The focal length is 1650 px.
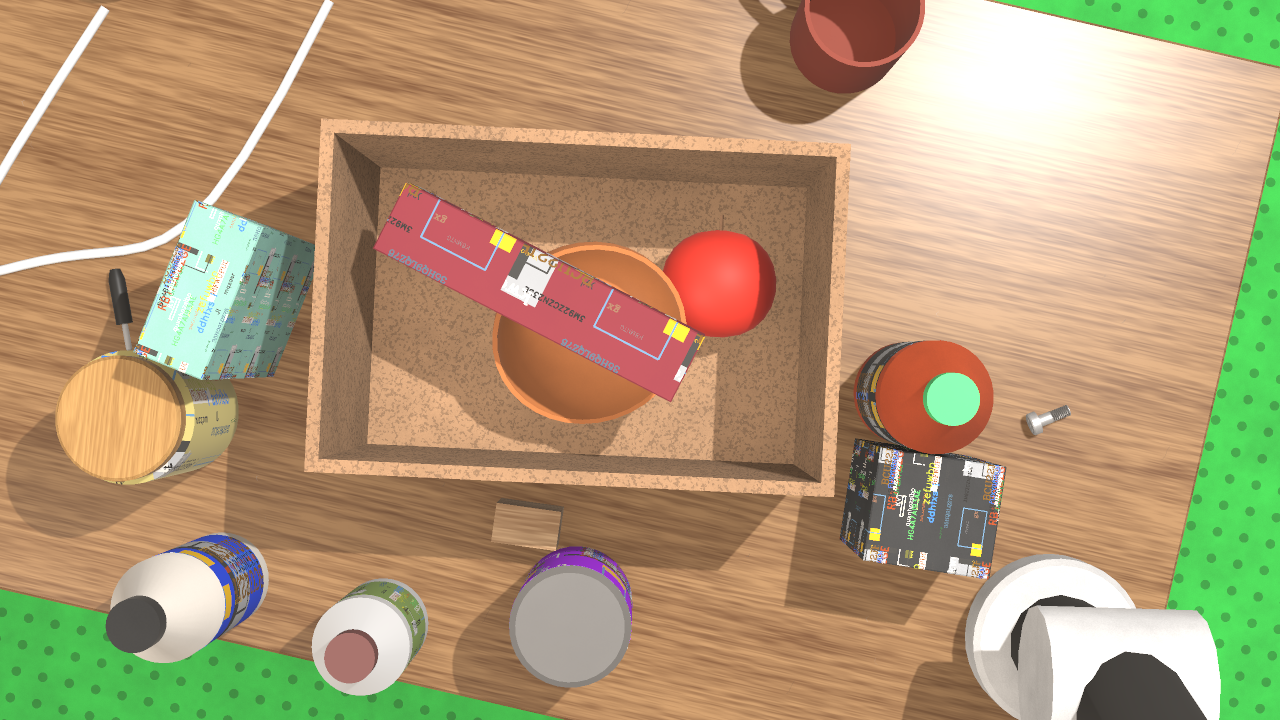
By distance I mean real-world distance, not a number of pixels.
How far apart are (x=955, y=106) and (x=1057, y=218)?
3.99 inches

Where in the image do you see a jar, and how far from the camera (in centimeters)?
(143, 419), 96.7 centimeters

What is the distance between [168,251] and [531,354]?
25.9 centimetres

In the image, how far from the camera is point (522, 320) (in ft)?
3.152

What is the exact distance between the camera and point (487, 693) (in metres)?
1.101

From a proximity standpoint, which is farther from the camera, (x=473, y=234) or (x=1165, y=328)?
(x=1165, y=328)

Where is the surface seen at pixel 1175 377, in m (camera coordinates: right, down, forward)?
(0.358, 0.012, 1.101)

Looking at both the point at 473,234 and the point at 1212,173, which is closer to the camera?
the point at 473,234

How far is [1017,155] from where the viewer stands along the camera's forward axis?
1101mm

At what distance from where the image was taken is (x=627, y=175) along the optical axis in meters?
1.077

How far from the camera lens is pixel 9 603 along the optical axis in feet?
6.303

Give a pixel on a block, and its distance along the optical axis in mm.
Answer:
[527, 524], 1062 mm

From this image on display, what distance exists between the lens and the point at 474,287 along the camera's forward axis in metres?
0.961

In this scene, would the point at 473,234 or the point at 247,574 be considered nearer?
the point at 473,234

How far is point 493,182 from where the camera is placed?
109.8 centimetres

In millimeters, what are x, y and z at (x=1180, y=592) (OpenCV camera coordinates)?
(631, 271, 1921)

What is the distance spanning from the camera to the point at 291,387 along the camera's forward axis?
1101 millimetres

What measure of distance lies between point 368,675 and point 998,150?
532 millimetres

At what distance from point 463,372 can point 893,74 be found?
0.350 m
